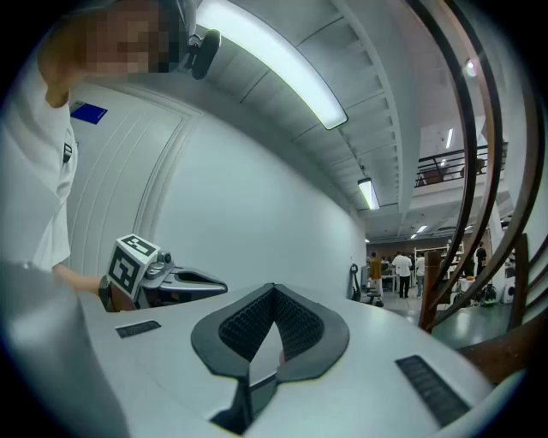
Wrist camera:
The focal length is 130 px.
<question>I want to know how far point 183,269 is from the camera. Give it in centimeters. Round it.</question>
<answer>Around 21 centimeters.</answer>
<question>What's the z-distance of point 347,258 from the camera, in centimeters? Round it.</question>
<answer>Around 222 centimeters.</answer>
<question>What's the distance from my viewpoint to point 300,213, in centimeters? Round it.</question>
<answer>Around 134 centimeters.</answer>
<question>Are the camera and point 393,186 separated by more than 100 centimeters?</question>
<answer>Yes.</answer>
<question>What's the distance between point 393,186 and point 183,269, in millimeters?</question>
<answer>Around 3193 millimeters.</answer>
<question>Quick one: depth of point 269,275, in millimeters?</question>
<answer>Around 948 millimeters.</answer>
